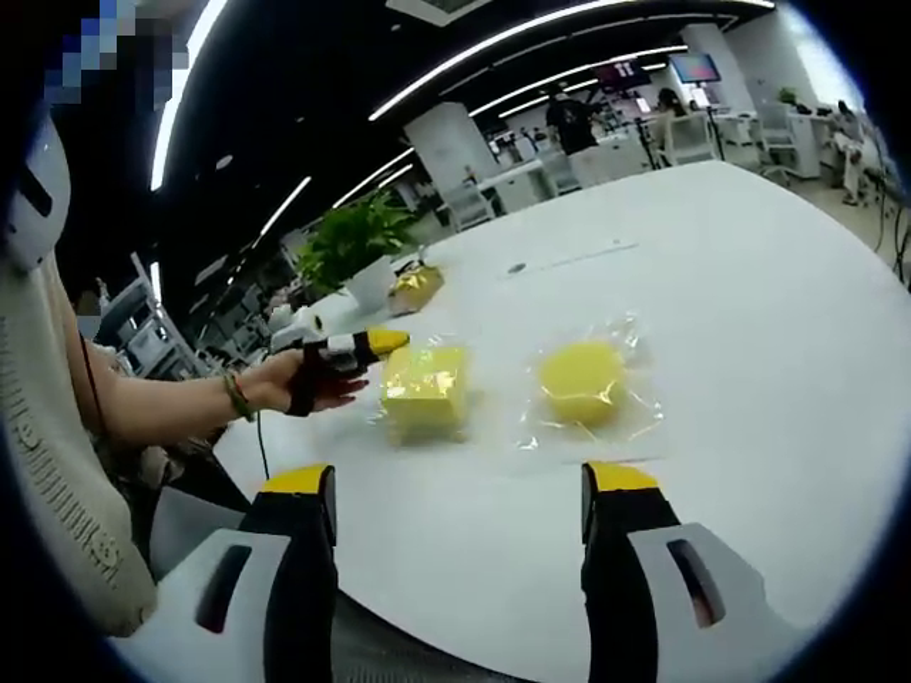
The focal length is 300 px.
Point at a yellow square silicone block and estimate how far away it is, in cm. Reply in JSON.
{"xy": [424, 383], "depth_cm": 30.1}
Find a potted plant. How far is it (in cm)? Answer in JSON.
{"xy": [362, 238], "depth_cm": 76.1}
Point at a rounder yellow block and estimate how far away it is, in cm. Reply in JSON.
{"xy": [584, 376], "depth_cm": 23.5}
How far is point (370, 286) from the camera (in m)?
0.825
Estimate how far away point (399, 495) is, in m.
0.273
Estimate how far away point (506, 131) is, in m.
4.547
